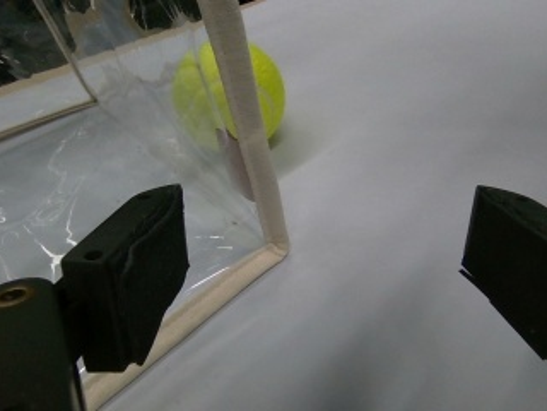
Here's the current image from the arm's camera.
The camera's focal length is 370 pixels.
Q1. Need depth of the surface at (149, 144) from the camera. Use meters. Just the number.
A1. 0.262

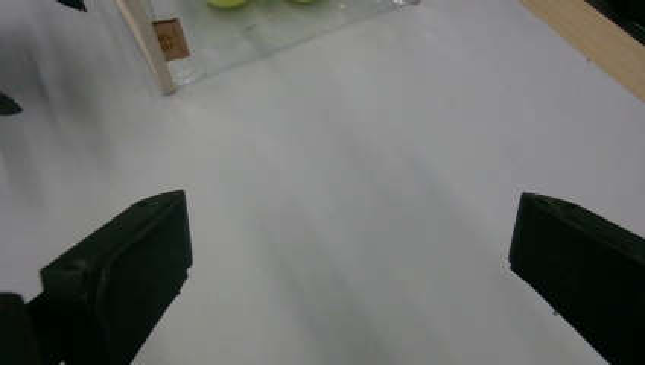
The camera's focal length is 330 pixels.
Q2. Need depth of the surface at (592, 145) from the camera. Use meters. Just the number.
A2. 0.255

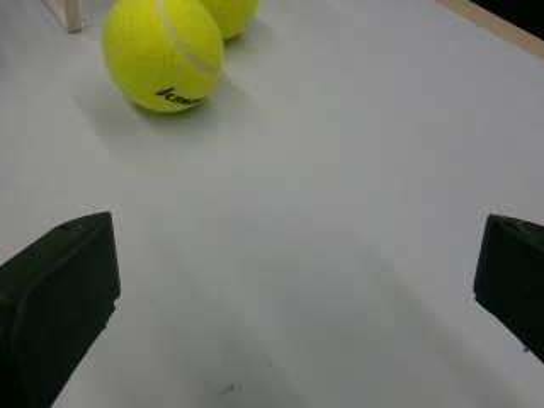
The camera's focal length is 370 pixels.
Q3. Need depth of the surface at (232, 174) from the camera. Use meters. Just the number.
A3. 0.207

